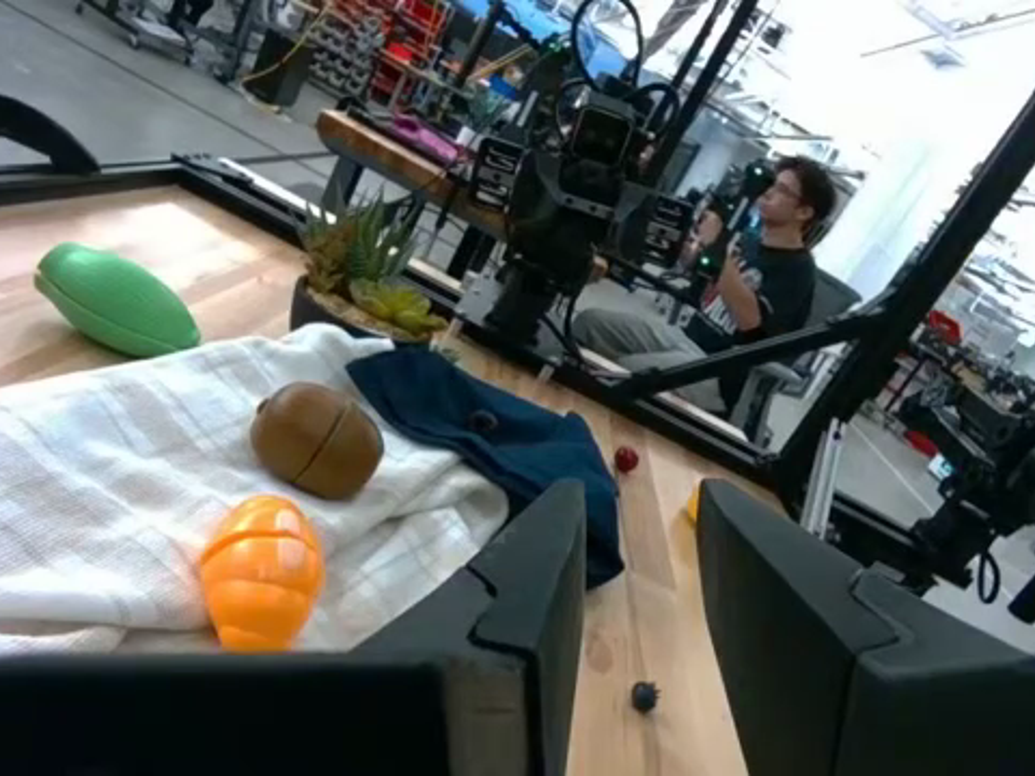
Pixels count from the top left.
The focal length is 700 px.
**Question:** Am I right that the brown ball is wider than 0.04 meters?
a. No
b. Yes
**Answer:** b

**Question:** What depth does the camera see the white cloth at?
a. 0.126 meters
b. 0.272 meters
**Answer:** b

